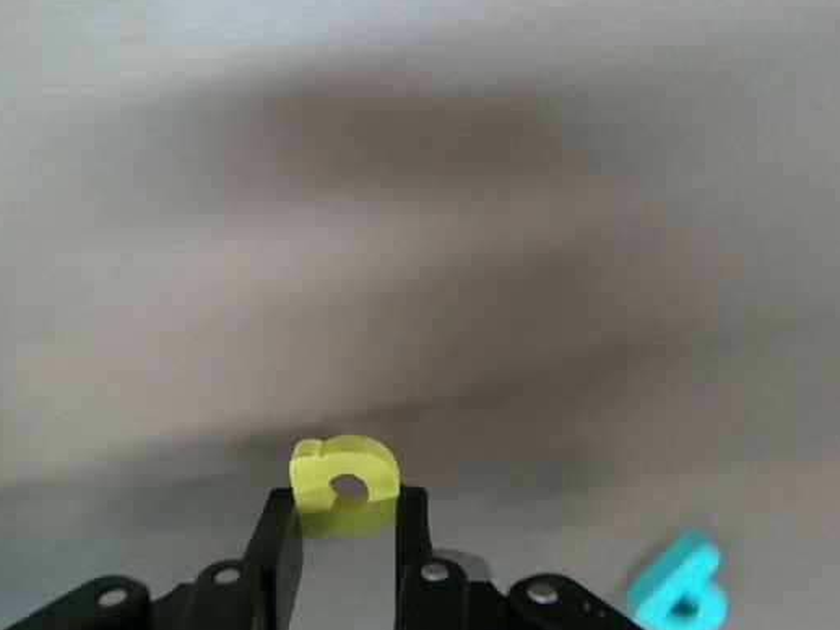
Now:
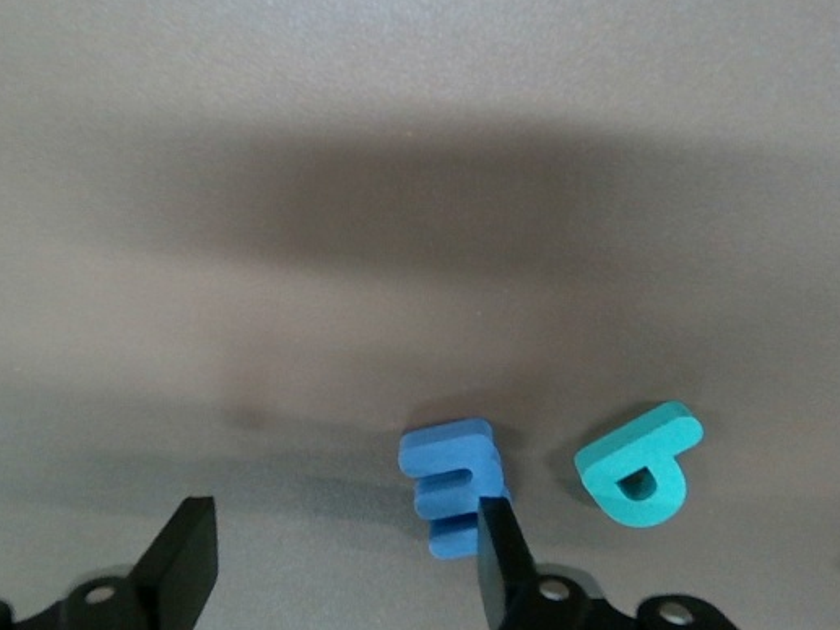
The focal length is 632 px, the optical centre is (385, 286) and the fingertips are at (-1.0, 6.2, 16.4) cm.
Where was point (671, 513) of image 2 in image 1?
out of view
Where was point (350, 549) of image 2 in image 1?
out of view
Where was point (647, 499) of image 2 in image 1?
[695, 621]
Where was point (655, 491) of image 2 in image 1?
[699, 612]
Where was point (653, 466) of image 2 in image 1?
[693, 589]
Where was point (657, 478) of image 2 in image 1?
[697, 600]
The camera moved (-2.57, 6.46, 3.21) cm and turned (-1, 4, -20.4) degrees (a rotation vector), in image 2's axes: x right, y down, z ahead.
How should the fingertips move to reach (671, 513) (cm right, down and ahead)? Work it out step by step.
Match in image 1: out of view, so can't triangulate
Depth ≈ 15.5 cm
Right of the camera = (x - centre x) × depth / focal length = (671 - 385) × 15.5 / 632 = 7.0 cm
Down from the camera = (y - centre y) × depth / focal length = (513 - 286) × 15.5 / 632 = 5.6 cm
Offset = (right, down, depth) - fingertips = (7.0, 5.6, 15.5) - (-1.0, 6.2, 16.4) = (8.0, -0.6, -0.9) cm
Would closing now pinch that exact spot? no
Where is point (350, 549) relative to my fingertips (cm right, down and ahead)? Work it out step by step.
Match in image 1: out of view, so can't triangulate
Depth ≈ 17.2 cm
Right of the camera = (x - centre x) × depth / focal length = (350 - 385) × 17.2 / 632 = -1.0 cm
Down from the camera = (y - centre y) × depth / focal length = (549 - 286) × 17.2 / 632 = 7.2 cm
Offset = (right, down, depth) - fingertips = (-1.0, 7.2, 17.2) - (-1.0, 6.2, 16.4) = (0.0, 1.0, 0.8) cm
Would closing now pinch that exact spot? maybe
